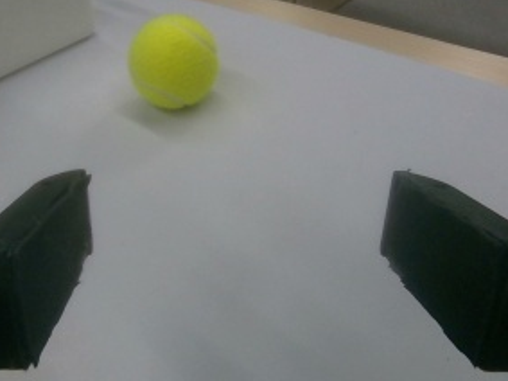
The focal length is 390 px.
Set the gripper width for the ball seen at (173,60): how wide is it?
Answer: 2.5 inches
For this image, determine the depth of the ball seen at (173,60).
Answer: 10.3 inches
